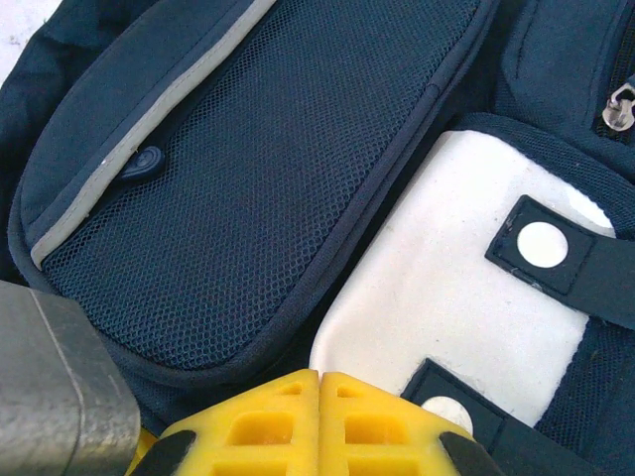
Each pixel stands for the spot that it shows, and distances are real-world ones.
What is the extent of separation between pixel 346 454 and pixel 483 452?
2.1cm

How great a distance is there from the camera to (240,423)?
0.229 ft

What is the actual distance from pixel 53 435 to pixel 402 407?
5.5cm

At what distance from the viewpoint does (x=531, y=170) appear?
133 mm

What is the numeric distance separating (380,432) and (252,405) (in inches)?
0.96

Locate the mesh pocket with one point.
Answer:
[269,149]

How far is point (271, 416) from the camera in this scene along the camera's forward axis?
0.071 meters

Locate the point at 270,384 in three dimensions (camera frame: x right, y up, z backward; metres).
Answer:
(-0.010, -0.030, -0.081)

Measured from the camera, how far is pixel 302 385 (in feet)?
0.267

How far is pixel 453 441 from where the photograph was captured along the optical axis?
0.061 meters

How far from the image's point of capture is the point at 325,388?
0.080m

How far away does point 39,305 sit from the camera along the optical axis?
60mm

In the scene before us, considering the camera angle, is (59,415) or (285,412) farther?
(285,412)

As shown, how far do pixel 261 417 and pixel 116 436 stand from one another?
0.024 metres

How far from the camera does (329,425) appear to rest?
0.215 ft

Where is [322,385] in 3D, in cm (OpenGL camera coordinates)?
(0.1, -3.0, -8.2)
